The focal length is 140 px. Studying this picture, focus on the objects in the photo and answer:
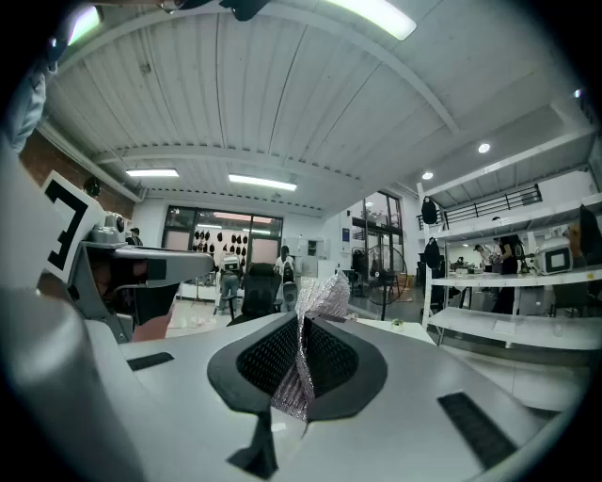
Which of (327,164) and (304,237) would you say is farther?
(304,237)

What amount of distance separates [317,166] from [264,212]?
2151mm

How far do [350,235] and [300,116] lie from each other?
12.398 feet

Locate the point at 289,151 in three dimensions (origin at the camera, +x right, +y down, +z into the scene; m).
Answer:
(-0.196, -1.432, 1.983)

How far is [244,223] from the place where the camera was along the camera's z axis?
3841mm

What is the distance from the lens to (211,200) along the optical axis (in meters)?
3.39

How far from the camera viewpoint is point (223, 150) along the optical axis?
182.0cm

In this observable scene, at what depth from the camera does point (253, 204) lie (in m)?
3.74

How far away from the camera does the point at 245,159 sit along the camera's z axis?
1943mm

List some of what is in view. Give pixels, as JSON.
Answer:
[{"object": "silvery mesh scrubber", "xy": [321, 297]}]

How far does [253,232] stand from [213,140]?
2546mm

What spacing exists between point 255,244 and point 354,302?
2.97m

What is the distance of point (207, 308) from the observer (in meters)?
2.65

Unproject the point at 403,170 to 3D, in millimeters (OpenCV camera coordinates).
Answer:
(1662, -1184, 1894)

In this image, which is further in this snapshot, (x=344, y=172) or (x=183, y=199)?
(x=183, y=199)

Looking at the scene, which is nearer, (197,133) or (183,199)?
(197,133)

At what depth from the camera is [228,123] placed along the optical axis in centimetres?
140.6

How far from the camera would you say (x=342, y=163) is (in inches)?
86.88
